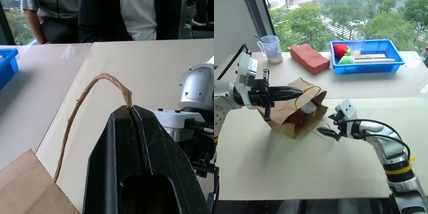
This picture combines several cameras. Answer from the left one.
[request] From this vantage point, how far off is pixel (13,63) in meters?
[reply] 0.596 m
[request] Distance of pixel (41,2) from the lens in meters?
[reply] 1.182 m
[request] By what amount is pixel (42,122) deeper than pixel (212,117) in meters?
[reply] 0.199 m
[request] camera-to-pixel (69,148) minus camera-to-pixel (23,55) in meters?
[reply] -0.351 m
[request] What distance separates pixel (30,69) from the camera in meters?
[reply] 0.630 m
